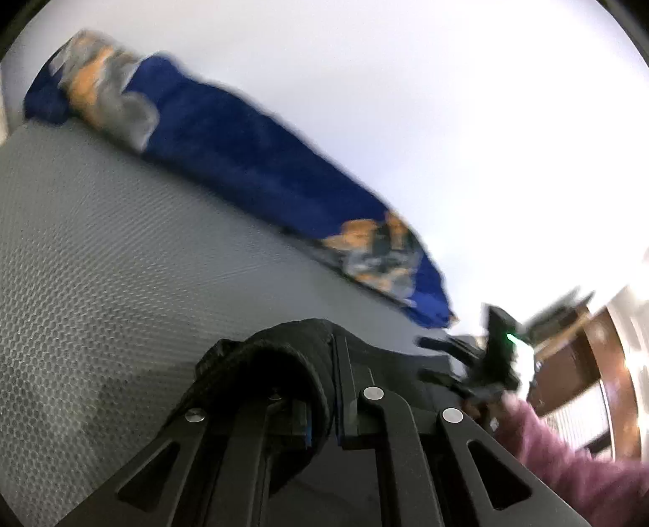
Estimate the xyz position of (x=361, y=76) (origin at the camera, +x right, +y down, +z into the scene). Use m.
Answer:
(0.046, -0.228, 0.252)

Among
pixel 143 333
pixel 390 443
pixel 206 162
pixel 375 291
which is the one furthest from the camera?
pixel 375 291

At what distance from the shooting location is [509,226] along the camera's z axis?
50.6 centimetres

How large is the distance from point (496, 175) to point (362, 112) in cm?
29.3

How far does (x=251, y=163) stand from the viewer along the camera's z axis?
22.2cm

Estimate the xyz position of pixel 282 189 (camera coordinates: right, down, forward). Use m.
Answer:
(-0.043, -0.075, 0.251)

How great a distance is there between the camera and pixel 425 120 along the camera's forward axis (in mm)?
305

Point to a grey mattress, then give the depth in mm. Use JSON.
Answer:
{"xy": [124, 251], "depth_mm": 153}

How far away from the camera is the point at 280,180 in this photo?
0.245 metres

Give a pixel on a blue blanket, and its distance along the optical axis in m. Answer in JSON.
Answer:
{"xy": [254, 167], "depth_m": 0.226}

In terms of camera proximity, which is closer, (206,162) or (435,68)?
(206,162)

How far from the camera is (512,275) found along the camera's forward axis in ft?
2.298

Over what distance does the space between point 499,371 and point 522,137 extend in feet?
1.297

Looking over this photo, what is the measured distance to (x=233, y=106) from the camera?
0.195 meters

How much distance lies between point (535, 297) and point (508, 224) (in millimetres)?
753

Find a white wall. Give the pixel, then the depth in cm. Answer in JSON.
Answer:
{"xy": [426, 96], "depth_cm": 27.6}

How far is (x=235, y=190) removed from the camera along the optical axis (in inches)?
9.34

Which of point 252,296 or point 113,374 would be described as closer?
point 113,374

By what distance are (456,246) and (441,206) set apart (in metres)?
0.147

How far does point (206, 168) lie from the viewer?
20.9 cm
